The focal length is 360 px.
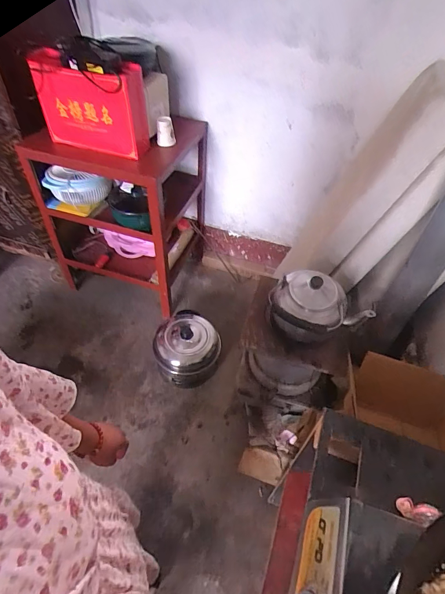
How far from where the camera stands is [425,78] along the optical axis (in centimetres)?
99.5

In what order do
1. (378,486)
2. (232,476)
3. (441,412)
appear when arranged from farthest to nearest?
(232,476) → (441,412) → (378,486)

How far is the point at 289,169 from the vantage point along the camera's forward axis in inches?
57.83

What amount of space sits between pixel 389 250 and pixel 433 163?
322mm

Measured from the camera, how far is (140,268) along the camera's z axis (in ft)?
5.269

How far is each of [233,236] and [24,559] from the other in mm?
1686

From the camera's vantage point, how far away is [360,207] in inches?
42.67

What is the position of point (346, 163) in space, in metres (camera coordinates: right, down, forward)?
(0.472, -0.509, 1.361)

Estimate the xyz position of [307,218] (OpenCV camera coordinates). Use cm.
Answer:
(38.4, -35.0, 160.5)

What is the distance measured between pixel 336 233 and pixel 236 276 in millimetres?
798

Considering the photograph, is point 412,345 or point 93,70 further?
point 412,345

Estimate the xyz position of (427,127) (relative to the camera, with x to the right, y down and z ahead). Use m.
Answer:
(0.493, -0.407, 0.859)

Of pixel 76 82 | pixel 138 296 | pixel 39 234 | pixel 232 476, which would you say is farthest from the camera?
pixel 138 296

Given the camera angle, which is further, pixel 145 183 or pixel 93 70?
pixel 145 183

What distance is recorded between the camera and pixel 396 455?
0.679 meters

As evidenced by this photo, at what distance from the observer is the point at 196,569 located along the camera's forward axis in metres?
1.182

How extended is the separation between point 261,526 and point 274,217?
1251 mm

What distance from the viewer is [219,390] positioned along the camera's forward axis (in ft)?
4.801

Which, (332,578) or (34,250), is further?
(34,250)

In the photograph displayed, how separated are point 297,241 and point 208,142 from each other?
1.997 feet

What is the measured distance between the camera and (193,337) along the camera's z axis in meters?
1.480

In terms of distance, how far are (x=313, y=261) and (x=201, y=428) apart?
31.55 inches

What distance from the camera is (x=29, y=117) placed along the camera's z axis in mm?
1238
